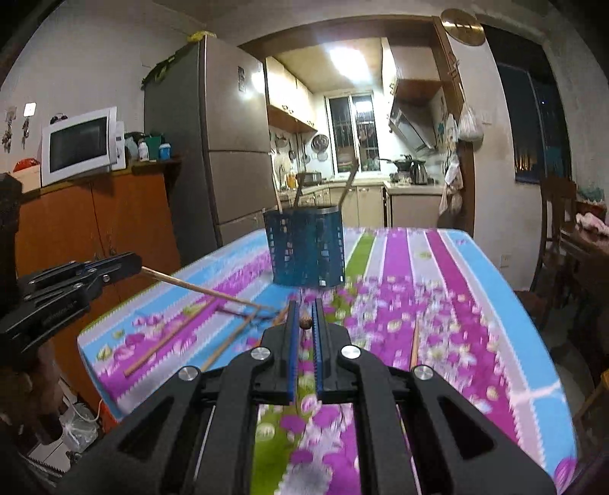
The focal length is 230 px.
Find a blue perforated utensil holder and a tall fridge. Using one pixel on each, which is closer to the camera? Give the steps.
Blue perforated utensil holder: pixel (305, 238), depth: about 39.0 cm
Tall fridge: pixel (208, 105), depth: about 86.3 cm
Comparison: 39.0 < 86.3
Answer: blue perforated utensil holder
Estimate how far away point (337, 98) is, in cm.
315.3
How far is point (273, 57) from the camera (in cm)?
180.3
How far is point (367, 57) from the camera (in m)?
1.930
